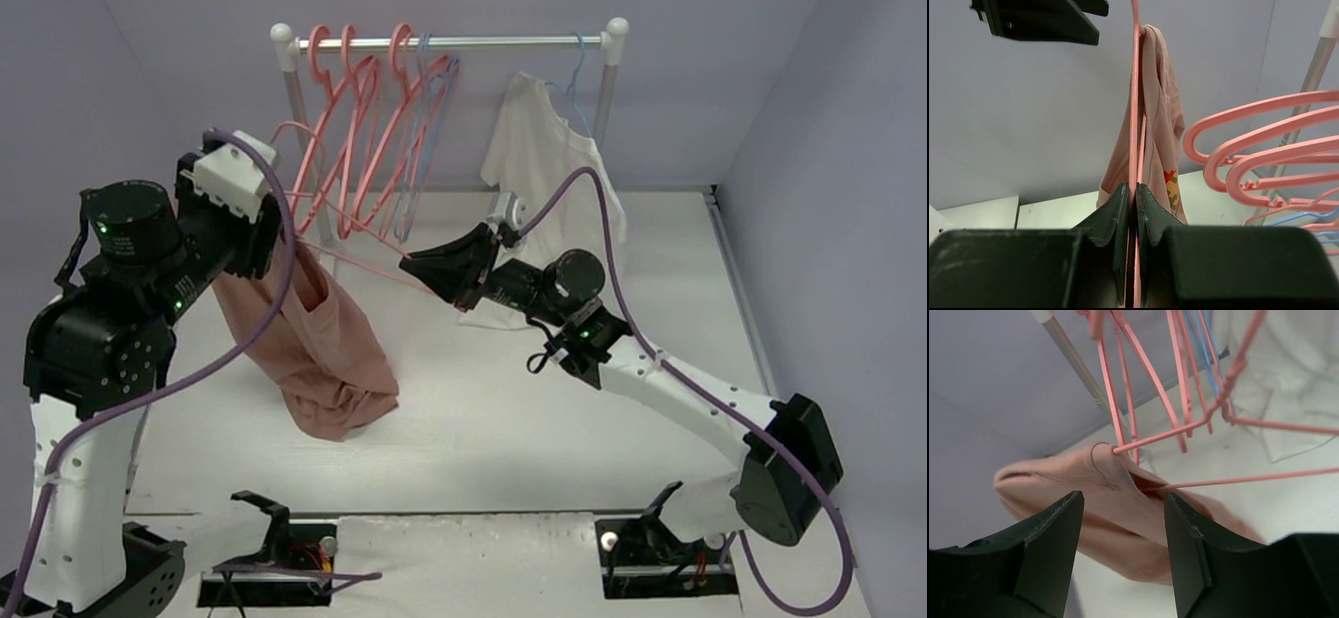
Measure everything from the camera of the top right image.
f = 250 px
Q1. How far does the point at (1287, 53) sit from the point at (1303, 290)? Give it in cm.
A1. roughly 74.8 cm

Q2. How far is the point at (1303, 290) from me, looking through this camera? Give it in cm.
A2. roughly 2.9 cm

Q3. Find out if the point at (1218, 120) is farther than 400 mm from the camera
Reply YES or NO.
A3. NO

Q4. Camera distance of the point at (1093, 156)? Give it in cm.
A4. roughly 71.9 cm

